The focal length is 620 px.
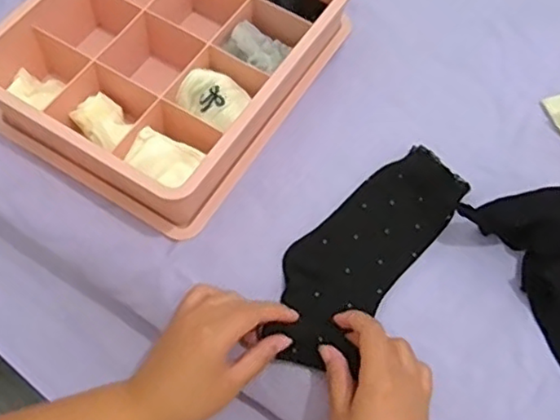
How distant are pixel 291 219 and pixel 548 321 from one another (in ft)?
0.721

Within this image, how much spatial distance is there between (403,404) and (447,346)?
93 mm

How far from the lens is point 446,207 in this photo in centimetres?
53.7

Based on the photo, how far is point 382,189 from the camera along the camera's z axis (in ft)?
1.771

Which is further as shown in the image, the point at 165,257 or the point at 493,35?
the point at 493,35

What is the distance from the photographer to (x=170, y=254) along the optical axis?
518 mm

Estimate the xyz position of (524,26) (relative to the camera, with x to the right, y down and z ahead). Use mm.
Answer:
(253, -190, 650)

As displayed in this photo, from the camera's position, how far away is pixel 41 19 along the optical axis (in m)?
0.545

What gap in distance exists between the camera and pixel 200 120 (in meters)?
0.529

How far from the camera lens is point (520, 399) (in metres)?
0.485

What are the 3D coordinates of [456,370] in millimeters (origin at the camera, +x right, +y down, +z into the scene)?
(138, 126, 495)

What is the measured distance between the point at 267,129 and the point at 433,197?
15.9cm

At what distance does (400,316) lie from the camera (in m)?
0.505

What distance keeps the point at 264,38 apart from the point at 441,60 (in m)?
0.189

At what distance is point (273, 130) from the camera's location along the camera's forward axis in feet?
1.867

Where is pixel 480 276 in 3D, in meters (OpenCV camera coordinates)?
(0.167, 0.056, 0.526)

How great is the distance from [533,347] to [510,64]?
0.288 meters

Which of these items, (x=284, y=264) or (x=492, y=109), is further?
(x=492, y=109)

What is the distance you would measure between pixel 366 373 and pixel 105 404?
0.179 metres

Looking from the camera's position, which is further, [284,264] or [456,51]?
[456,51]

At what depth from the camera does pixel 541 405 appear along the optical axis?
0.481 m
